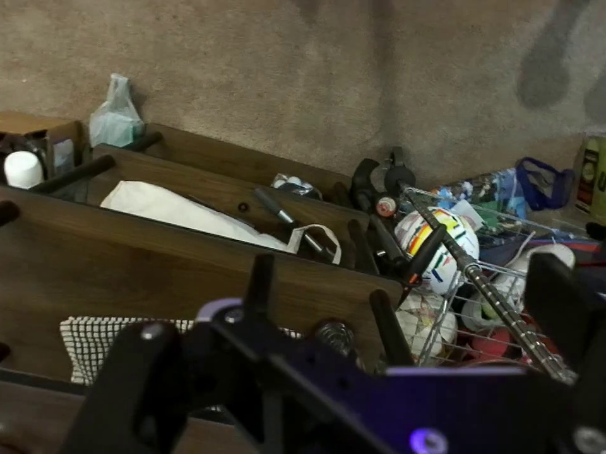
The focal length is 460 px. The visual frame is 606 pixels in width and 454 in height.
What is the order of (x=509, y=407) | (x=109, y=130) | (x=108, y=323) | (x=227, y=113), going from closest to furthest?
(x=509, y=407)
(x=108, y=323)
(x=109, y=130)
(x=227, y=113)

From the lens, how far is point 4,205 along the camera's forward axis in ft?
2.123

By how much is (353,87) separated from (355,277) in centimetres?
82.4

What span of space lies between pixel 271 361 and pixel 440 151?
143.3cm

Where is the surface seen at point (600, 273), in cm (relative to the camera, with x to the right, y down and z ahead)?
(79.8, 12.5, 121.9)

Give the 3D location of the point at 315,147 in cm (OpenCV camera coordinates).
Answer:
(4.1, -24.5, 143.1)

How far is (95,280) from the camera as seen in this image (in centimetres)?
70.5

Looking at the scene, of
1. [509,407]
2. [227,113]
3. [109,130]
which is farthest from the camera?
[227,113]

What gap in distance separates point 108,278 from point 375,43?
100.6cm

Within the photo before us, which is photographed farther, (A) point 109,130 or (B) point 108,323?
(A) point 109,130

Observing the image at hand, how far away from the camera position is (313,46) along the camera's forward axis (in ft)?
4.380

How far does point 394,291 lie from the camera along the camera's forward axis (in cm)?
72.2

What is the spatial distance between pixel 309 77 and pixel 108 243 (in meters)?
0.876

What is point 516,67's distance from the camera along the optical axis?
4.428 ft

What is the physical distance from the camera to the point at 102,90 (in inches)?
54.60

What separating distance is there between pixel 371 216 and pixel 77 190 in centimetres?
63.8

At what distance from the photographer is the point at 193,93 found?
138.5cm

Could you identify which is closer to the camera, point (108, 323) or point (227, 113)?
point (108, 323)

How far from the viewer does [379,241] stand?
108.8cm

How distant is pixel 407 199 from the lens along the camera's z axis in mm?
1254

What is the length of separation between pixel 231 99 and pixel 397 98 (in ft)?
1.621

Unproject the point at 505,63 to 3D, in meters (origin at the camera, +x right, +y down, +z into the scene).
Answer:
(0.596, -0.482, 1.346)

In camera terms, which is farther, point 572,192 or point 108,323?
point 572,192
